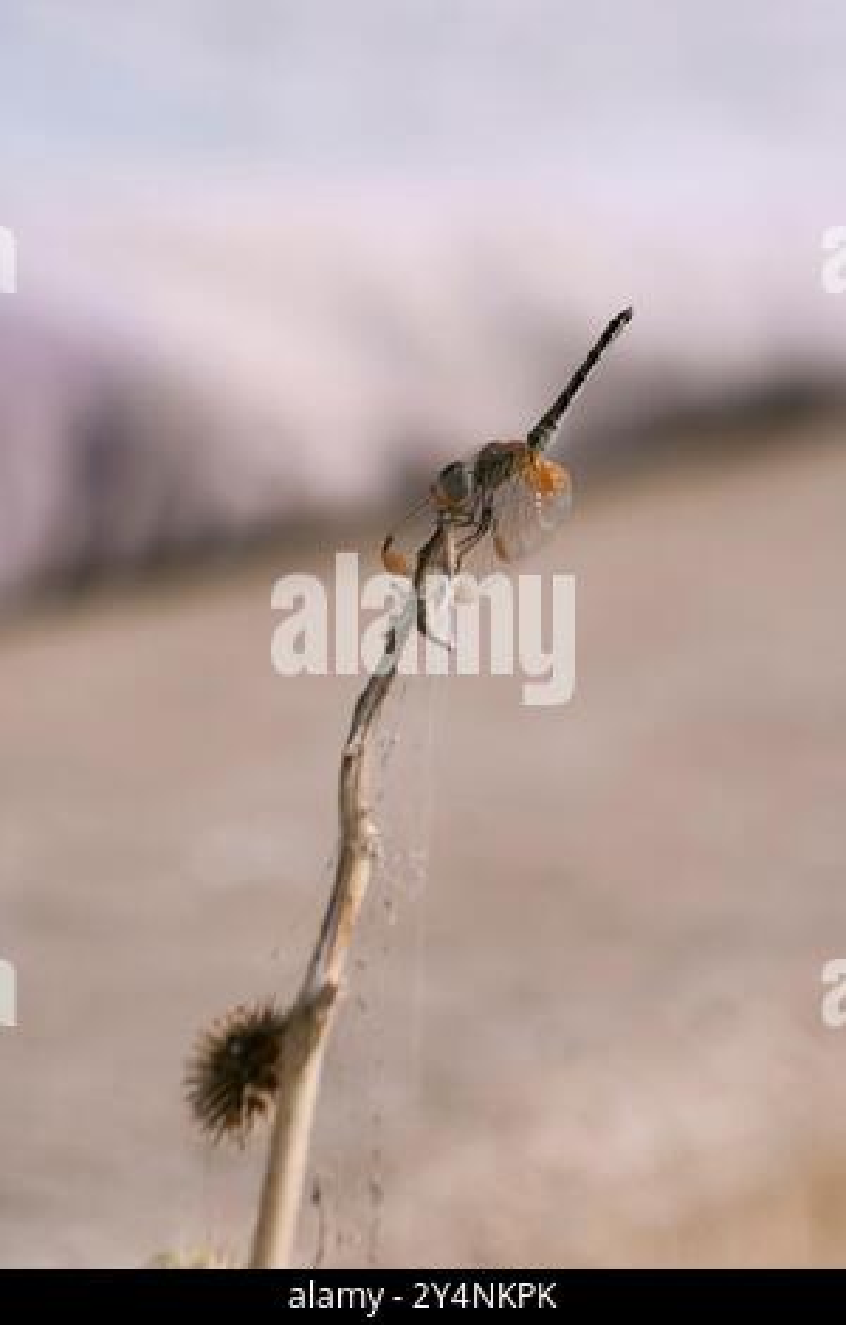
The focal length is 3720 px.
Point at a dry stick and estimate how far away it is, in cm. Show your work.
Location: (331, 951)
Opposite edges: (263, 1267), (438, 528)
Apparent size = √((438 − 263)² + (1267 − 528)²) = 759 px
Physical size ≈ 8.3 cm
Depth = focal length × physical size ÷ apparent size = 3720 × 8.3 ÷ 759 = 40.7 cm
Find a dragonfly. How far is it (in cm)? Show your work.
Location: (500, 489)
Opposite edges: (413, 576), (633, 311)
Apparent size = √((633 − 413)² + (576 − 311)²) = 344 px
Physical size ≈ 3.9 cm
Depth = focal length × physical size ÷ apparent size = 3720 × 3.9 ÷ 344 = 42.2 cm
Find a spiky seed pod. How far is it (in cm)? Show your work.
Location: (238, 1072)
Opposite edges: (212, 1140), (266, 1002)
Apparent size = √((266 − 212)² + (1140 − 1002)²) = 148 px
Physical size ≈ 1.8 cm
Depth = focal length × physical size ÷ apparent size = 3720 × 1.8 ÷ 148 = 45.2 cm
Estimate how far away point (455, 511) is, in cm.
42.0
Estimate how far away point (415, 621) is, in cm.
40.5
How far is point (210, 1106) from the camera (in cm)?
45.0
